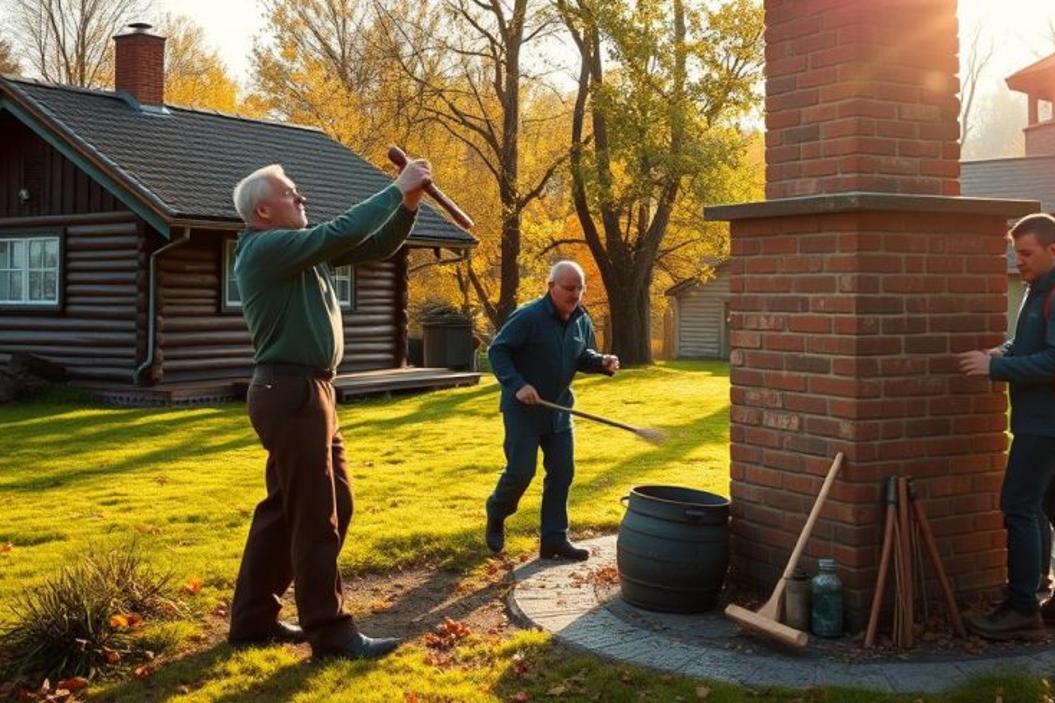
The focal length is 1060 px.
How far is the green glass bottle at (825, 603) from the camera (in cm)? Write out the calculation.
Opposite edges: (827, 557), (827, 639)
True size: about 37.2 cm
Size in pixels = 639 - 557 = 82 px
Depth = focal length * true size / size in pixels = 1060 * 37.2 / 82 = 480.9 cm
